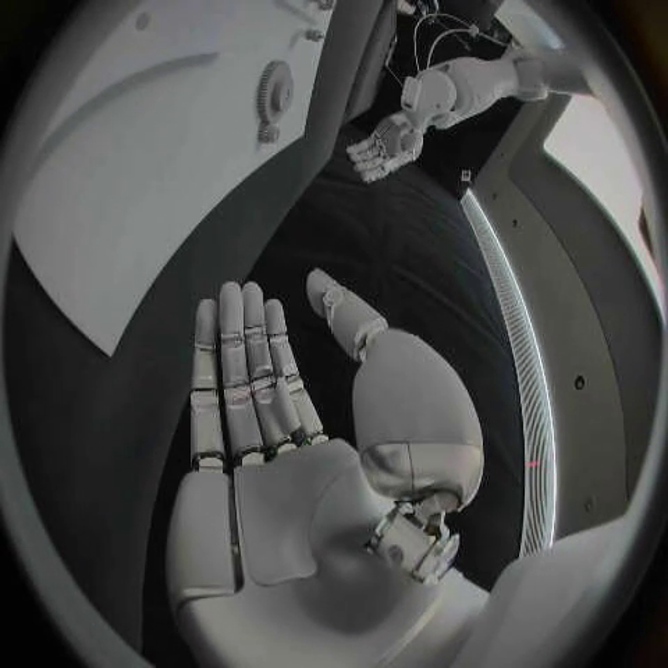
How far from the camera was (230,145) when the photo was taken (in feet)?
0.426

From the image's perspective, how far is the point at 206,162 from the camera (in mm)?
112

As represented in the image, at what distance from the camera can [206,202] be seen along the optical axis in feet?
0.453

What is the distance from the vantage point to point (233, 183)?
16.5 cm

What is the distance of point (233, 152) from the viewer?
139mm

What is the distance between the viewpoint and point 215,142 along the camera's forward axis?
0.110 metres

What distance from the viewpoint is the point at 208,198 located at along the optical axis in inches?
5.41
